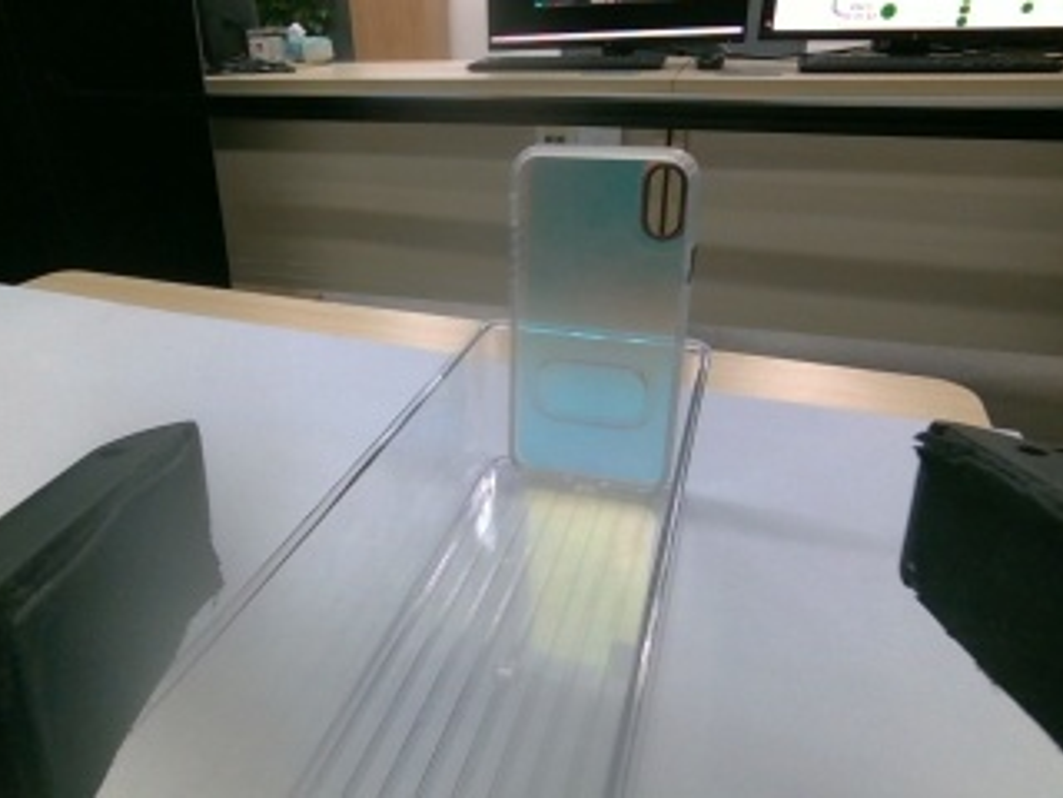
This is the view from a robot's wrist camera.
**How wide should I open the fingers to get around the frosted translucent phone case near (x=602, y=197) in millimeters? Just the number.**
71

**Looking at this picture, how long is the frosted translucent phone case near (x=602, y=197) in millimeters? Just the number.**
144

